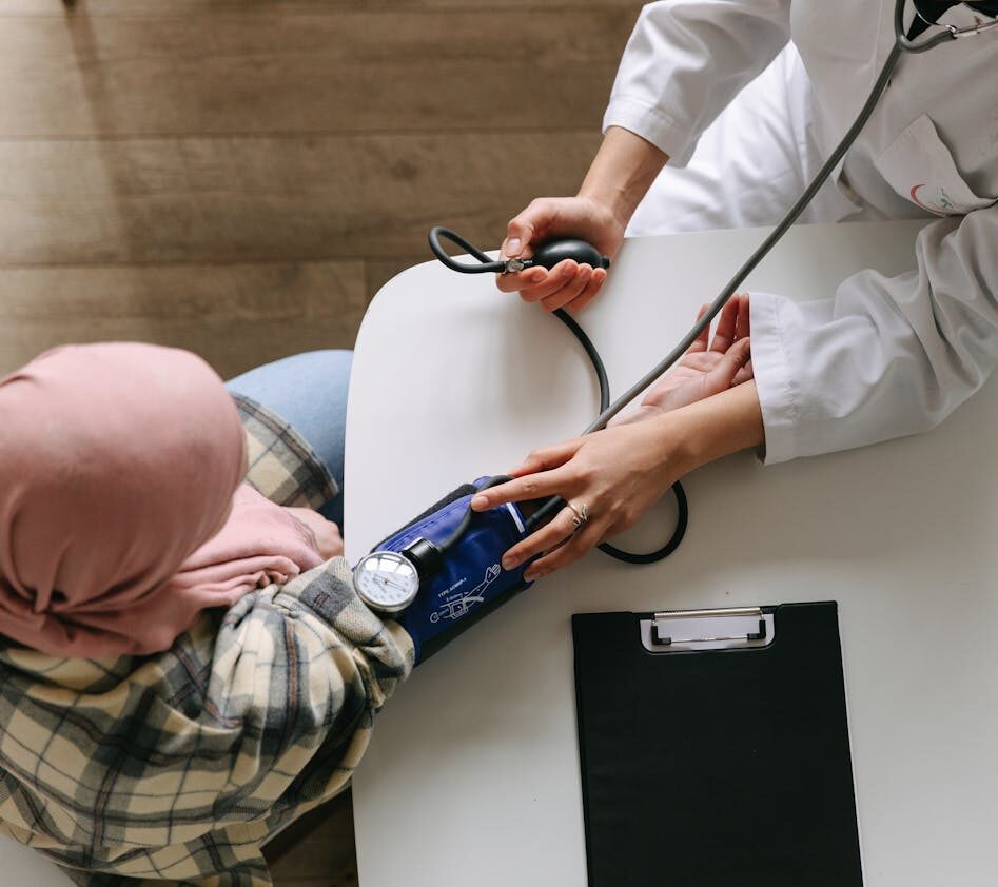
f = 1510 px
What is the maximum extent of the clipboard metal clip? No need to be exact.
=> About 0.1 metres
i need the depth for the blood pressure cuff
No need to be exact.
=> About 1.2 metres
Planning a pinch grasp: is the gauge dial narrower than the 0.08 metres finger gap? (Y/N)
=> Y
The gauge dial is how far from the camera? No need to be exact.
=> About 1.2 metres
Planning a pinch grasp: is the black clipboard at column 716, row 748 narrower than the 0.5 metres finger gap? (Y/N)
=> Y
